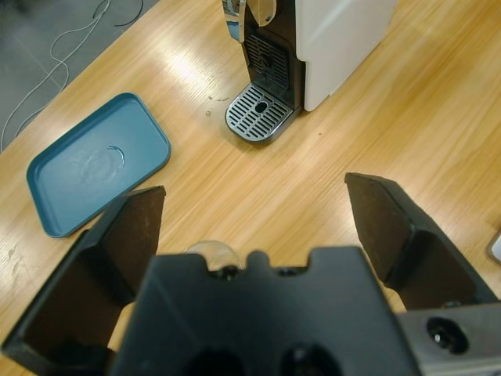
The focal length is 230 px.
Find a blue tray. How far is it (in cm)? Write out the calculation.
Pixel: (105, 156)
Endpoints: (36, 206), (154, 120)
Apparent size = sqrt((154 - 36)^2 + (206 - 120)^2) = 146 px
Actual size: about 24.2 cm
Depth = focal length * actual size / apparent size = 230 * 24.2 / 146 = 38.1 cm
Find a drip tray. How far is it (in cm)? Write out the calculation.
Pixel: (258, 117)
Endpoints: (245, 139), (271, 96)
Apparent size = sqrt((271 - 245)^2 + (139 - 96)^2) = 50 px
Actual size: about 7.4 cm
Depth = focal length * actual size / apparent size = 230 * 7.4 / 50 = 34.0 cm
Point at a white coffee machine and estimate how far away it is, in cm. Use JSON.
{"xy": [303, 46], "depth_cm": 22.9}
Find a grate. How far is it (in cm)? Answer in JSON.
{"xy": [267, 58], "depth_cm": 27.1}
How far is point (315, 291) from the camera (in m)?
0.05
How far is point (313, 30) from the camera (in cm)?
22.3
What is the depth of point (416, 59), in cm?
33.9
